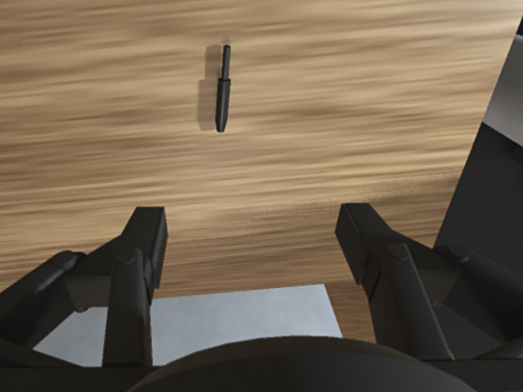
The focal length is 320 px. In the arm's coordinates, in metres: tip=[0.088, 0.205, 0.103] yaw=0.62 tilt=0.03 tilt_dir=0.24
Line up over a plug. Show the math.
Plug: pixel (223, 92)
Where the gripper would land: (231, 100)
Error right in the image ≈ -0.005 m
Error up in the image ≈ 0.008 m
Image right, in the arm's axes = (cos(yaw), sin(yaw)) = (cos(0.62), sin(0.62)) = (0.814, 0.581)
Image up, in the arm's axes = (-sin(yaw), cos(yaw)) = (-0.581, 0.814)
Move = error right × image right + error up × image up = -0.005 × (0.814, 0.581) + 0.008 × (-0.581, 0.814) = (-0.009, 0.004) m
New position = tip + move = (0.088, 0.205) + (-0.009, 0.004) = (0.079, 0.209) m
Distance to move = √((-0.009)² + 0.004²) = 0.010 m
Lined up before moving (within 0.02 m)? 0.010 < 0.02, so yes
